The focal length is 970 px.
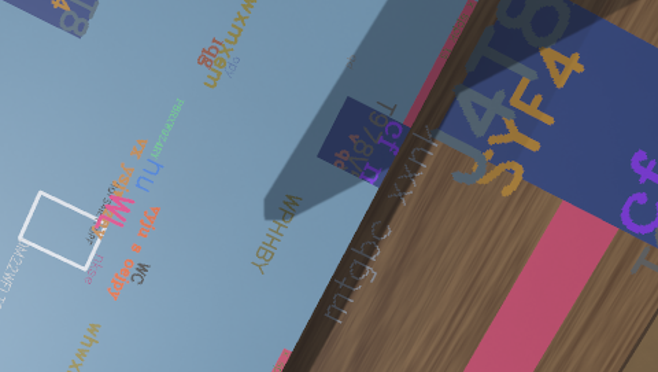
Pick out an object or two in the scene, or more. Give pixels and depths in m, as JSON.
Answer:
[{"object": "book", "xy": [80, 124], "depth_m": 0.209}]

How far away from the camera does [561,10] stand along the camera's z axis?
0.23 metres

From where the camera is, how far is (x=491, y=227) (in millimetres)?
246

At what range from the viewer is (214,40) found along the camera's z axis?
8.08 inches

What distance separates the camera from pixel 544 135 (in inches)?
9.48

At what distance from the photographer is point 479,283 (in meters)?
0.25

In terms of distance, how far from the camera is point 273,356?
0.723ft
